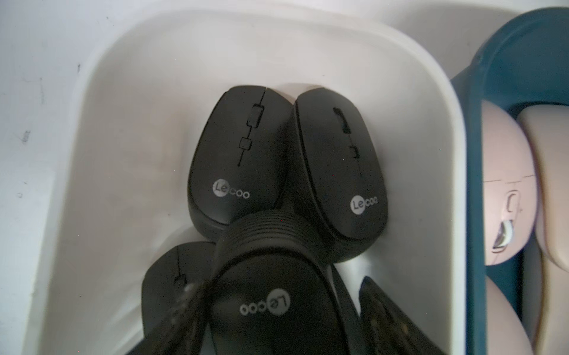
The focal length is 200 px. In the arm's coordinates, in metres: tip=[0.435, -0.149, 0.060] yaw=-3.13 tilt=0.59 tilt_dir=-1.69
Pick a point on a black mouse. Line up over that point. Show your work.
Black mouse: at (271, 308)
Going straight down, the gripper lands at: (283, 286)
Error right in the picture ≈ -0.006 m
Error up in the picture ≈ 0.001 m
Picture right, in the arm's axes = (cos(yaw), sin(yaw)) = (cos(-3.13), sin(-3.13)) = (-1.000, -0.012)
Picture up, in the arm's axes = (-sin(yaw), cos(yaw)) = (0.012, -1.000)
Move = error right × picture right + error up × picture up = -0.006 × (-1.000, -0.012) + 0.001 × (0.012, -1.000) = (0.006, -0.001) m
New position = tip + move = (0.435, -0.149) + (0.006, -0.001) = (0.441, -0.150) m
Length of the move = √(0.006² + (-0.001)²) = 0.006 m
Lined up before moving (within 0.02 m)? 0.006 < 0.02, so yes
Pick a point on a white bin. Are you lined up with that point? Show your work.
White bin: at (442, 153)
Going straight down, the gripper lands at: (283, 286)
Error right in the picture ≈ 0.070 m
Error up in the picture ≈ 0.056 m
Picture right, in the arm's axes = (cos(yaw), sin(yaw)) = (cos(-3.13), sin(-3.13)) = (-1.000, -0.012)
Picture up, in the arm's axes = (-sin(yaw), cos(yaw)) = (0.012, -1.000)
Move = error right × picture right + error up × picture up = 0.070 × (-1.000, -0.012) + 0.056 × (0.012, -1.000) = (-0.069, -0.057) m
New position = tip + move = (0.435, -0.149) + (-0.069, -0.057) = (0.366, -0.206) m
Length of the move = √((-0.069)² + (-0.057)²) = 0.089 m
Lined up (within 0.02 m)? 0.089 ≥ 0.02, so no
